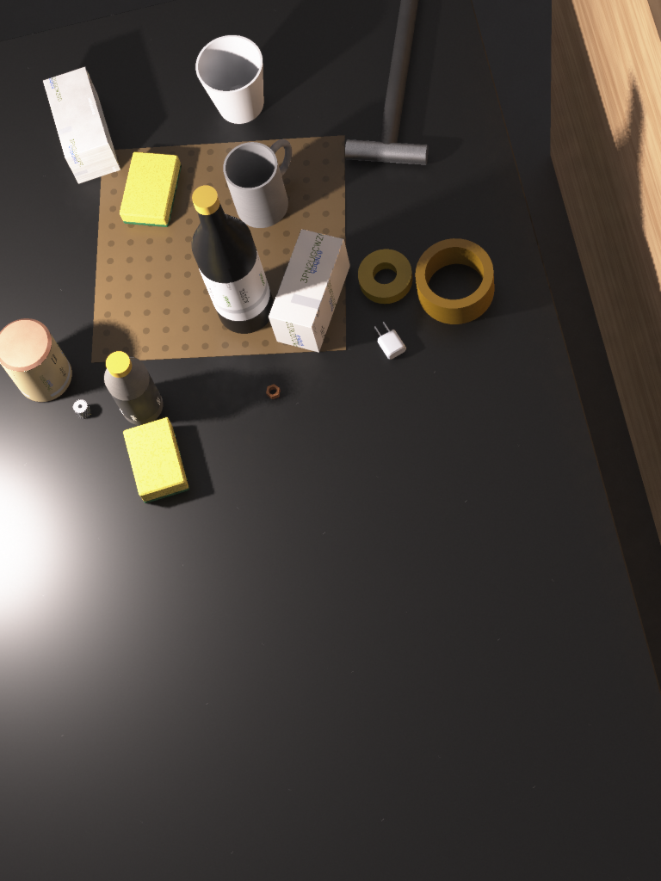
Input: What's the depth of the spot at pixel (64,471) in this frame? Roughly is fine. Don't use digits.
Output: Seven feet.
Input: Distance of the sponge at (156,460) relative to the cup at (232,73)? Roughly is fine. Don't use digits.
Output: Two feet.
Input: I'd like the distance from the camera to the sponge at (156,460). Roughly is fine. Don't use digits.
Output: Seven feet.
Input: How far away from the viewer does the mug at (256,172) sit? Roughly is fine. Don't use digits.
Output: Eight feet.
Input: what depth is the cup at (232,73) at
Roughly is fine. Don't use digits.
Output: Eight feet.
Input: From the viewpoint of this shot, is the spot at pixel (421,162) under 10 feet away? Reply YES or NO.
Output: YES.
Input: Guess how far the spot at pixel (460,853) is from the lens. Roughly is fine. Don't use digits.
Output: Seven feet.
